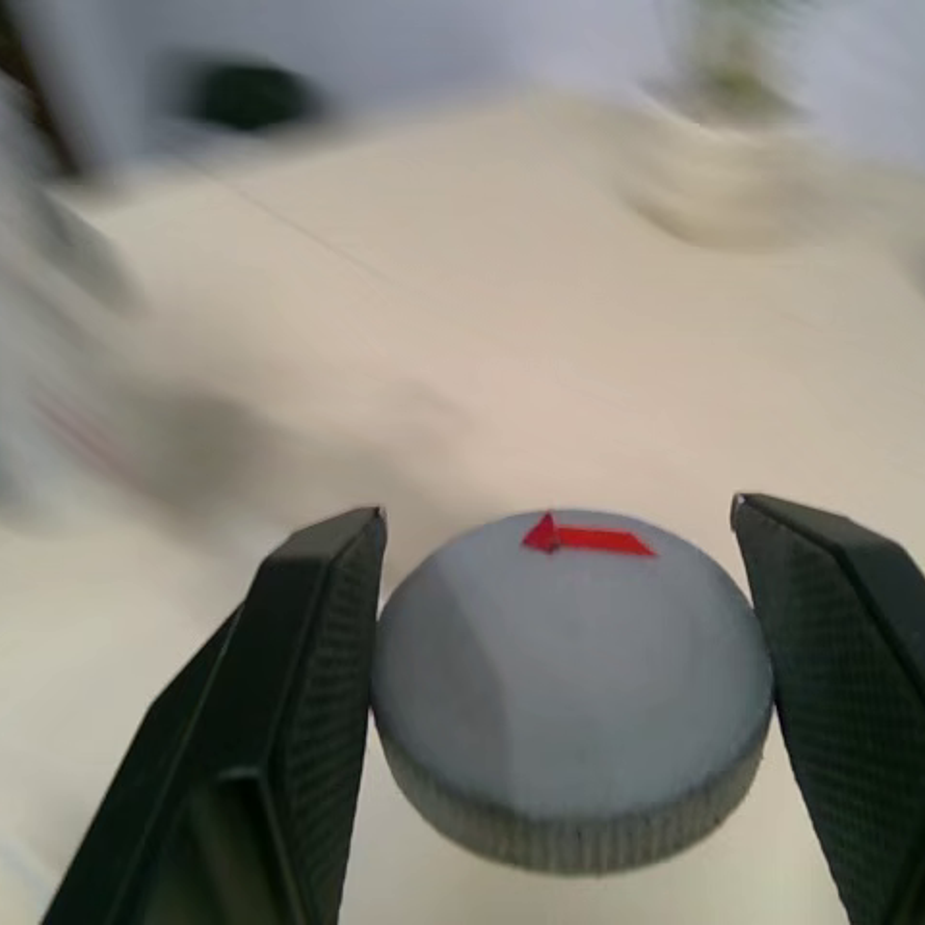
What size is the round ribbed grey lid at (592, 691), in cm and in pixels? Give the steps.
Real size ≈ 4.3 cm
Edges: (372, 691), (771, 691)
Size in pixels = 771 − 372 = 399 px
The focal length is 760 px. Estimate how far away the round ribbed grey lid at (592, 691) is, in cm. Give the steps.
Distance from the camera = focal length × real size ÷ size in pixels = 760 × 4.3 ÷ 399 = 8.2 cm
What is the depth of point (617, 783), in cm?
7.1
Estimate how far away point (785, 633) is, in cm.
8.4
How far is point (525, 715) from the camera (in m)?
0.077
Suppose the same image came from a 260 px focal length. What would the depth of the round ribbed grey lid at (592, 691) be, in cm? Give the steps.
Distance from the camera = focal length × real size ÷ size in pixels = 260 × 4.3 ÷ 399 = 2.8 cm
